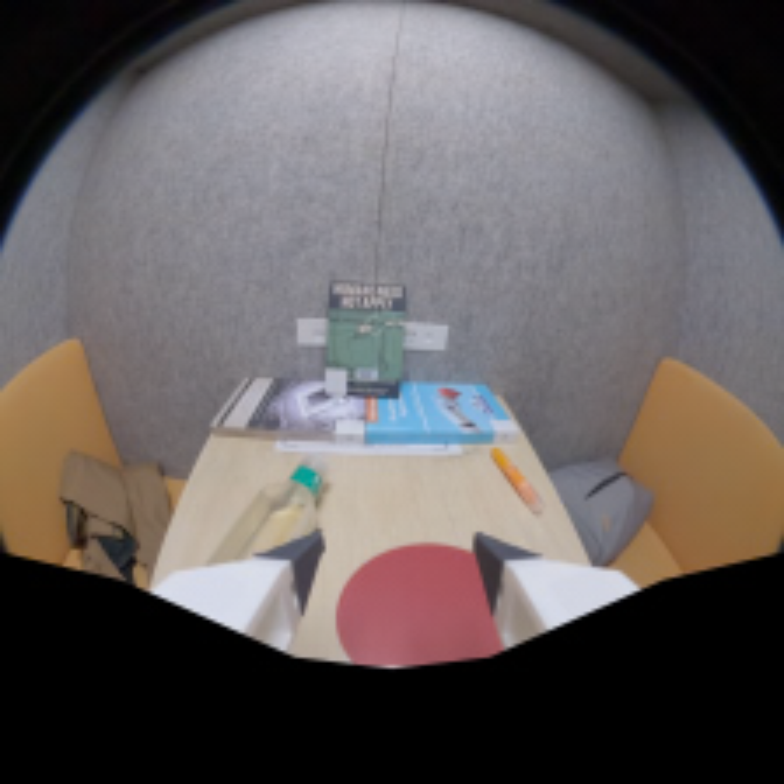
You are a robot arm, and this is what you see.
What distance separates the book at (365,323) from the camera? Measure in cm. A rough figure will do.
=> About 54 centimeters from the camera.
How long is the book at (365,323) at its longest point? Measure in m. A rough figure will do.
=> I make the book at (365,323) about 0.20 meters.
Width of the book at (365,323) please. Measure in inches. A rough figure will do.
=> 5 inches wide.
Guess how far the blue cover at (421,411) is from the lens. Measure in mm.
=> Its depth is about 525 millimeters.
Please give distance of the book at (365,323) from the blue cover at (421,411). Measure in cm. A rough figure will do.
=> Roughly 18 centimeters in a straight line.
